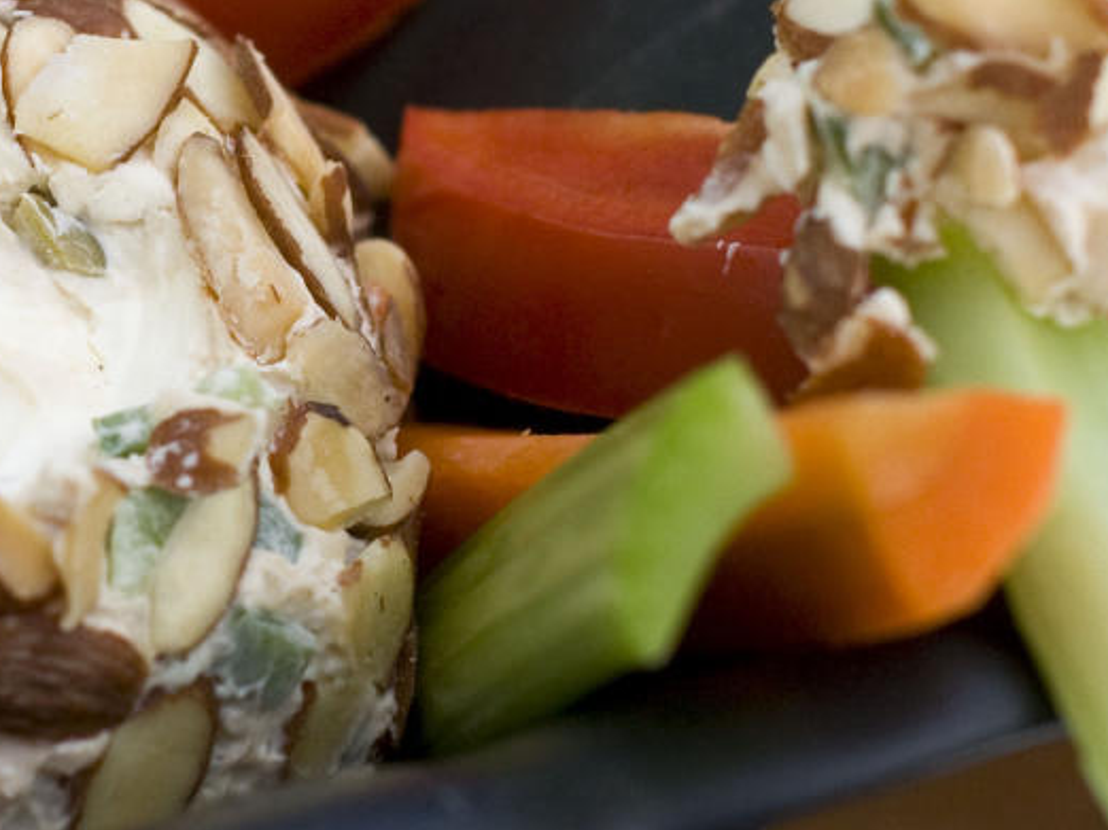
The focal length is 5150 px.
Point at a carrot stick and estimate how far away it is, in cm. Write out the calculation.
Pixel: (828, 525)
Edge pixels: (425, 512), (1043, 512)
Apparent size = 1043 - 425 = 618 px
Actual size ~ 4.5 cm
Distance from the camera = focal length * actual size / apparent size = 5150 * 4.5 / 618 = 37.5 cm
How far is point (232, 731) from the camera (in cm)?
42.1
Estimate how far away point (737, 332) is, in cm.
43.5
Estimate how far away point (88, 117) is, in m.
0.44
